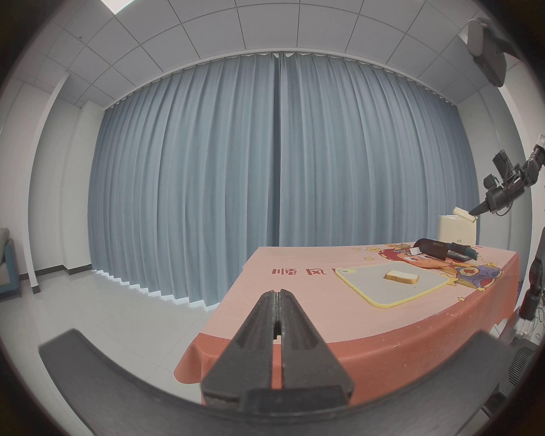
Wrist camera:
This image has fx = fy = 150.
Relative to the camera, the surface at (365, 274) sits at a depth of 323 mm.
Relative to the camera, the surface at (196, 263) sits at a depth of 1239 mm.
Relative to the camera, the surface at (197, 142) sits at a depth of 1218 mm.
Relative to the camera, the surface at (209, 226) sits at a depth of 1232 mm.
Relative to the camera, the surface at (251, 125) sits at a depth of 1175 mm.
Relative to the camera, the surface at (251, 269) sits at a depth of 399 mm.
